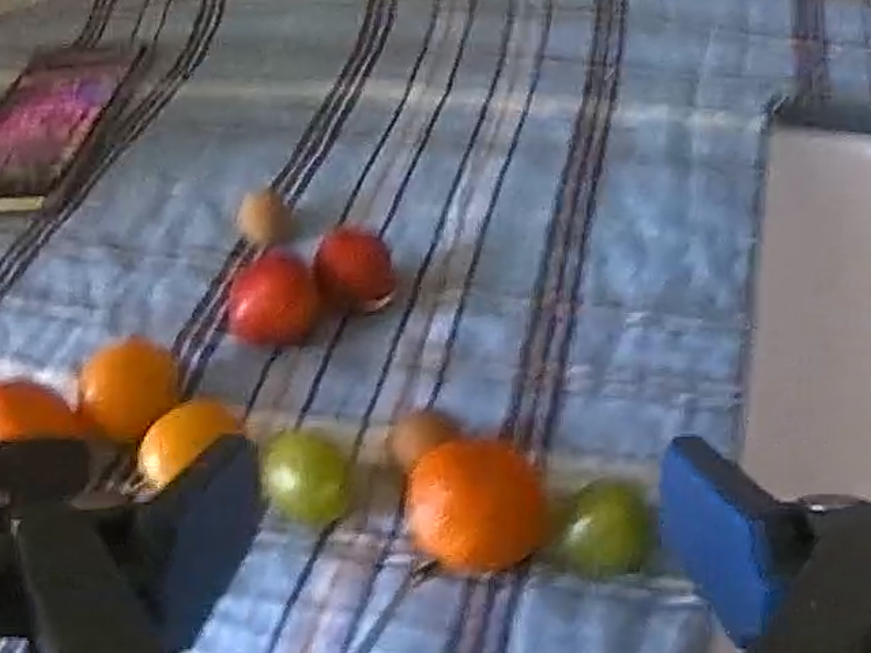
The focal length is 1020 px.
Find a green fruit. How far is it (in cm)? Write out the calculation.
Pixel: (308, 475)
Edges: (307, 431), (307, 524)
Span in pixels = 524 - 431 = 93 px
Real span ≈ 2.7 cm
Depth = focal length · real span / span in pixels = 1020 · 2.7 / 93 = 29.6 cm
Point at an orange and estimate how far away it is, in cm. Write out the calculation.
Pixel: (475, 505)
Edges: (406, 506), (545, 506)
Span in pixels = 545 - 406 = 139 px
Real span ≈ 3.7 cm
Depth = focal length · real span / span in pixels = 1020 · 3.7 / 139 = 27.2 cm
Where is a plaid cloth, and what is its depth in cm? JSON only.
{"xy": [550, 136], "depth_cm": 45.6}
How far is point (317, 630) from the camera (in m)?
0.251
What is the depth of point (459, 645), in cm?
24.4
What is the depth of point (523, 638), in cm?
24.5
